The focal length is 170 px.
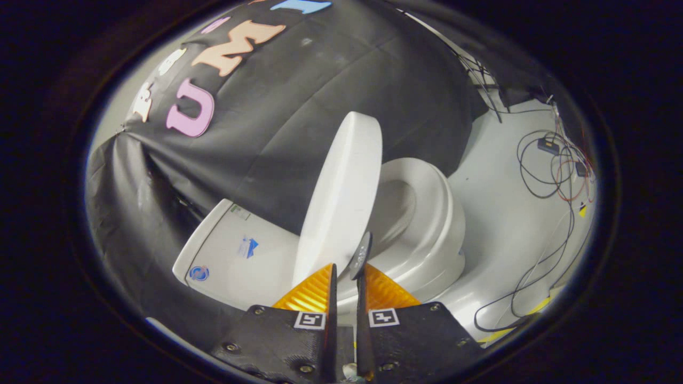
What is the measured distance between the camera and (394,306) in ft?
0.25

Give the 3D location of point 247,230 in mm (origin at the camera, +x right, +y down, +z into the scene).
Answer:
(-311, 115, 481)

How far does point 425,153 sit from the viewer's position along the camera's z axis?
27.10 inches

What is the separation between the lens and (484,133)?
0.63 meters

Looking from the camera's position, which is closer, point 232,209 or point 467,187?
point 232,209

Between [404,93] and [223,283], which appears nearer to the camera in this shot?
[223,283]

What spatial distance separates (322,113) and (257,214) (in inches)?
24.19

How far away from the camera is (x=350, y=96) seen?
1.763ft

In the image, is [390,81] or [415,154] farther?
[415,154]

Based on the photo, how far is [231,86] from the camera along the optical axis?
0.44 metres

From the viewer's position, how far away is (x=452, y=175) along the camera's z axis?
0.72 metres

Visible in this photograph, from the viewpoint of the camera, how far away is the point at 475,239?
455 mm

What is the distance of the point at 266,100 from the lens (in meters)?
0.51

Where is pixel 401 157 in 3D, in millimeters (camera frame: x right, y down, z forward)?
(231, -200, 688)

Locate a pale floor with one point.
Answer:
(501, 213)

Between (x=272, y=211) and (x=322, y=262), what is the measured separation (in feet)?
2.44

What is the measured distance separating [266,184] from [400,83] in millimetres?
739

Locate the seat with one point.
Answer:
(431, 192)

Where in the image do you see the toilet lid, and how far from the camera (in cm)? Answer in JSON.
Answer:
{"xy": [344, 198], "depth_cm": 13.6}

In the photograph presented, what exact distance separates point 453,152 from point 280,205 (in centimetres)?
87.5
